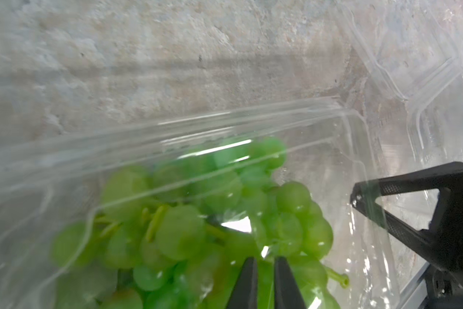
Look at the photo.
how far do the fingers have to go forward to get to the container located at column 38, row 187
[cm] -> 3.2 centimeters
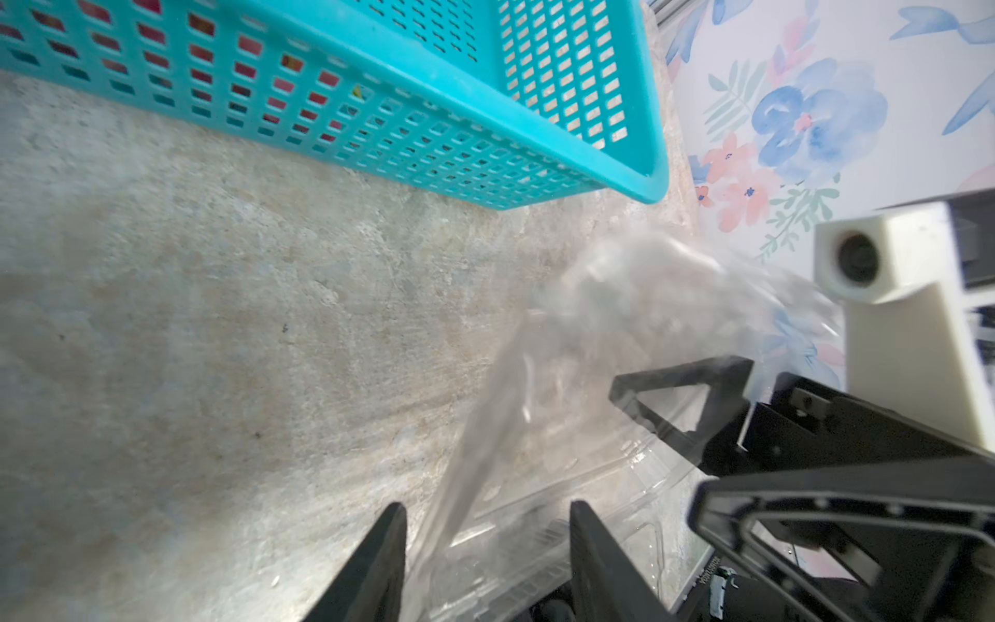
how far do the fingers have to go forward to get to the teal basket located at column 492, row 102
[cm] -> 6.6 centimeters
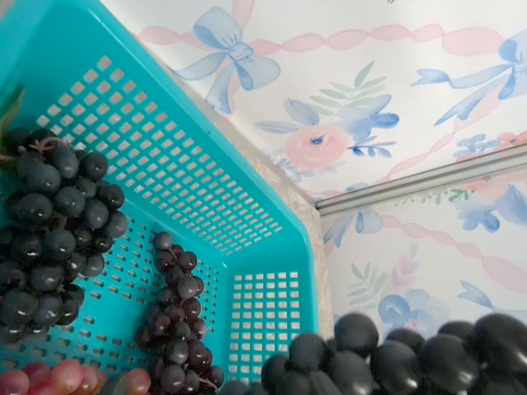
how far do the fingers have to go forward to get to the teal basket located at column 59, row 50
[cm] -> 15.7 centimeters
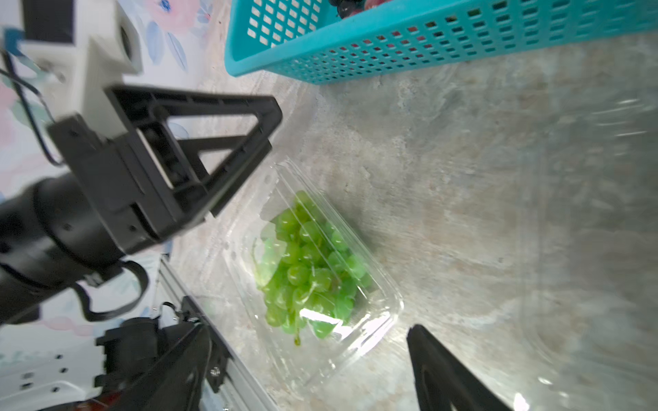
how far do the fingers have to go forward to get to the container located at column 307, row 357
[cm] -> 11.3 centimeters
